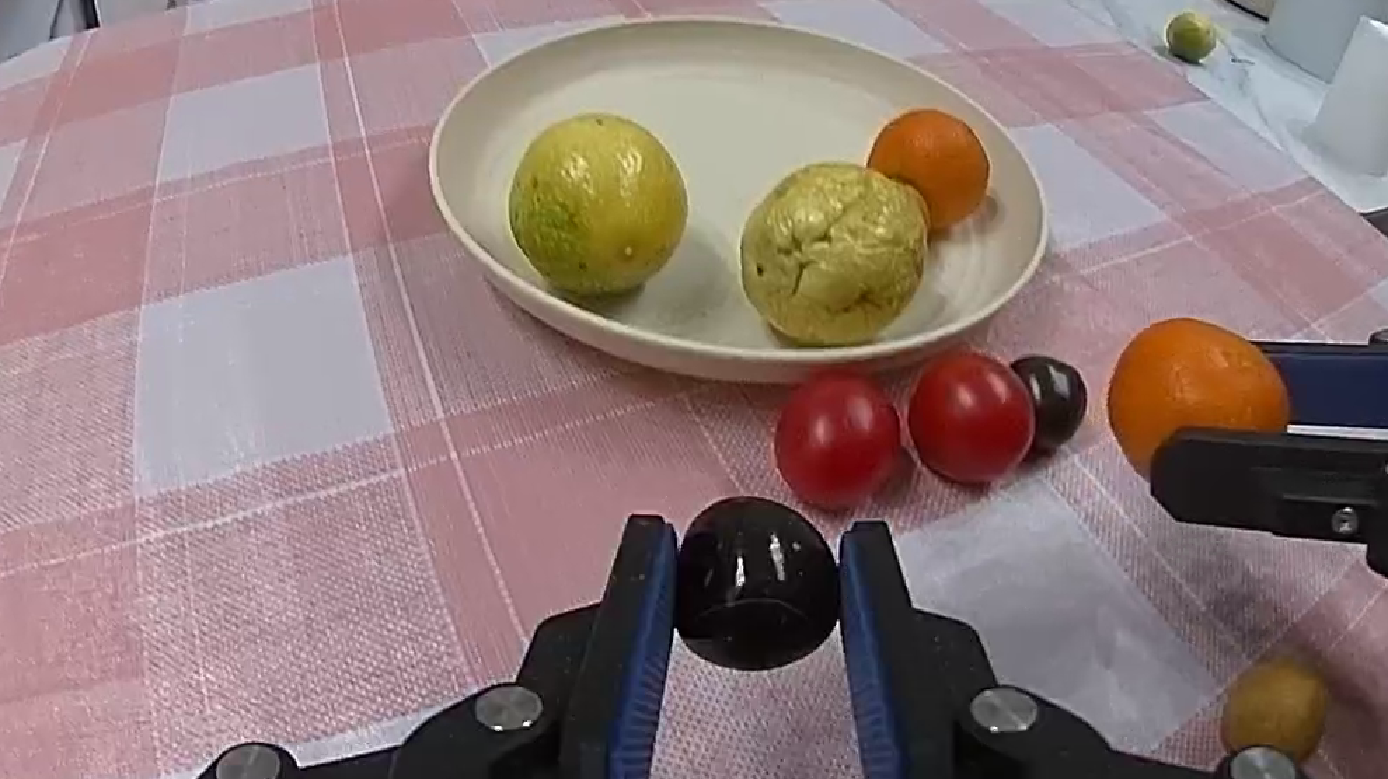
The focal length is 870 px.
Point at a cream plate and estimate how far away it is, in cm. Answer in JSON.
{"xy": [752, 102], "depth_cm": 33.0}
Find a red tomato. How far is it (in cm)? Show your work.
Pixel: (970, 412)
Opposite edges: (913, 390), (1028, 448)
Span in pixels = sqrt((1028 - 913)^2 + (448 - 390)^2) = 129 px
Actual span ≈ 3.1 cm
Depth = focal length * actual span / span in pixels = 870 * 3.1 / 129 = 20.9 cm
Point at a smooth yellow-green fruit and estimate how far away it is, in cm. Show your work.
Pixel: (596, 203)
Opposite edges: (539, 132), (652, 274)
Span in pixels = sqrt((652 - 539)^2 + (274 - 132)^2) = 181 px
Actual span ≈ 4.8 cm
Depth = focal length * actual span / span in pixels = 870 * 4.8 / 181 = 23.1 cm
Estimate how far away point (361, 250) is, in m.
0.248
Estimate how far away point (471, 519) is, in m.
0.185
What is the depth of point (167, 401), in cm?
19.3
